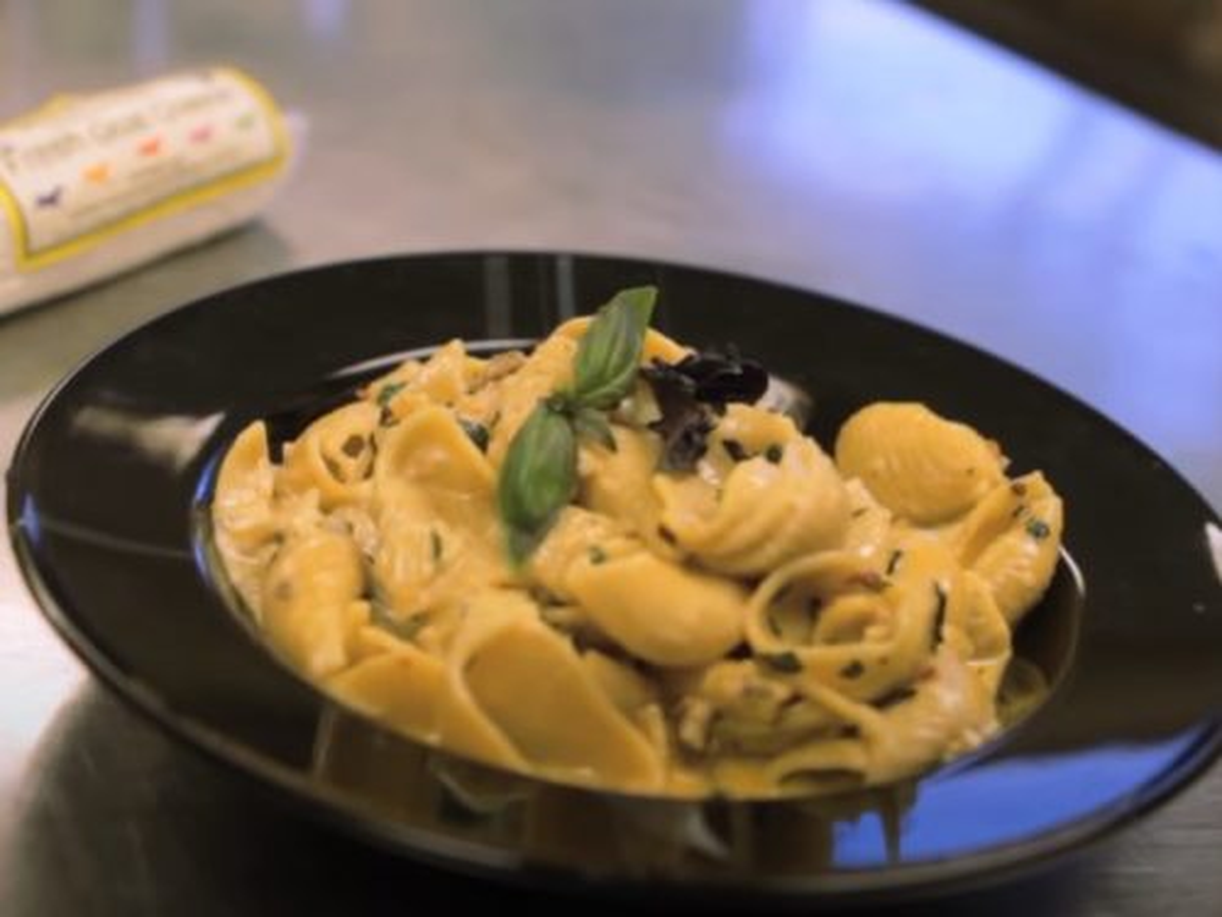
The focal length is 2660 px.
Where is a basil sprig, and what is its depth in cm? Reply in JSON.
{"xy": [570, 419], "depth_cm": 61.3}
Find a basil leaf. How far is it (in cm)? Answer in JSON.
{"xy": [536, 480], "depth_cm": 59.8}
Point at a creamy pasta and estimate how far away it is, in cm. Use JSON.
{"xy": [639, 570], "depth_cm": 57.8}
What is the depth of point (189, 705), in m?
0.518
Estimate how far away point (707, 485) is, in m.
0.620
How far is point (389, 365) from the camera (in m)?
0.692
